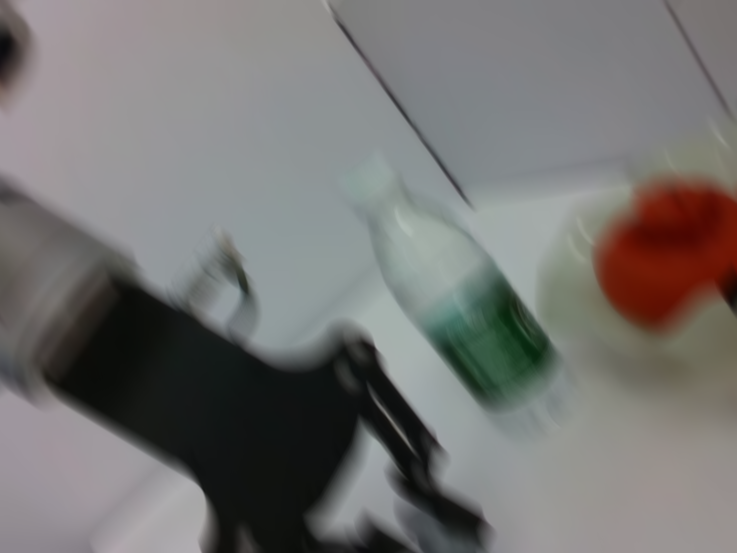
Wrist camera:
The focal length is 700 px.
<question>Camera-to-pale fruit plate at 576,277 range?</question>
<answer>44.3 centimetres</answer>
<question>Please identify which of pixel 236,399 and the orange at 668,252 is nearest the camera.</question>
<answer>pixel 236,399</answer>
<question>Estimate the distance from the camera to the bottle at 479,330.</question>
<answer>38.7 centimetres</answer>
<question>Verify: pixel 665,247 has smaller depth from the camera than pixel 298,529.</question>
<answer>no</answer>
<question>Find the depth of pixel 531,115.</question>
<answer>68.7 centimetres</answer>
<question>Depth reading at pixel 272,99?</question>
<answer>80.7 centimetres</answer>
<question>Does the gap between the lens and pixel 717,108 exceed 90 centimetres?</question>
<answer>no</answer>
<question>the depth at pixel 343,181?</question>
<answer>84.6 centimetres</answer>
